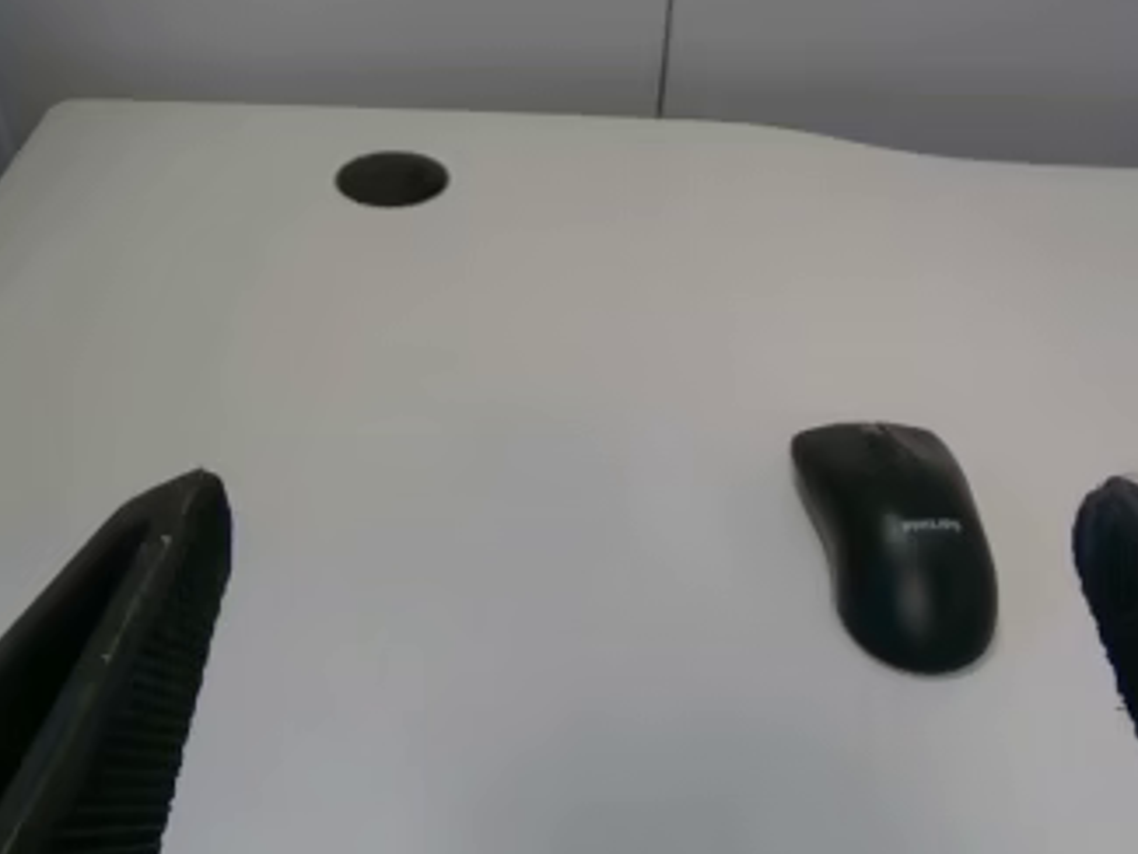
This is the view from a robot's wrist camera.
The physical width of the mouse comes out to 2 inches.
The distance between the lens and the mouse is 15 inches.
